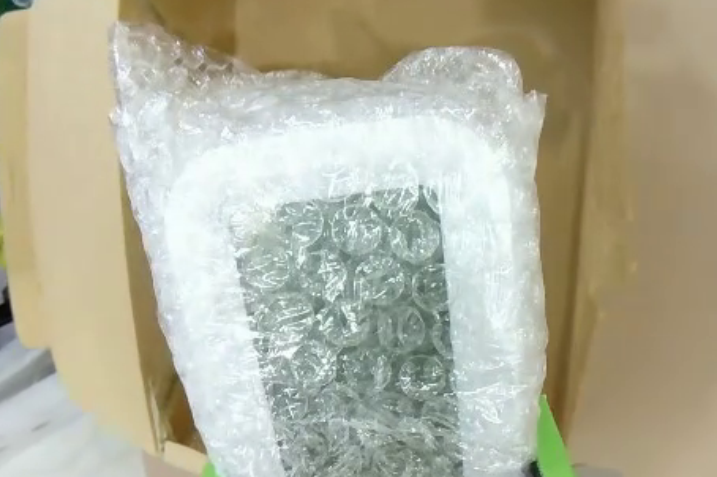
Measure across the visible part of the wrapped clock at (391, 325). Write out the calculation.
True size ≈ 7.6 cm
Edges: (162, 328), (546, 323)
Apparent size = √((546 − 162)² + (328 − 323)²) = 384 px
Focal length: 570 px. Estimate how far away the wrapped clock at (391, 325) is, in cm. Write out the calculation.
Depth = focal length × true size / apparent size = 570 × 7.6 / 384 = 11.3 cm
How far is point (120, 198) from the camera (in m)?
0.224
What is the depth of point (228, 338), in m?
0.106
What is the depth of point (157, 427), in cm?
25.5
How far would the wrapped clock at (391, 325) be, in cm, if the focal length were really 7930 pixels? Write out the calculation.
Depth = focal length × true size / apparent size = 7930 × 7.6 / 384 = 156.9 cm
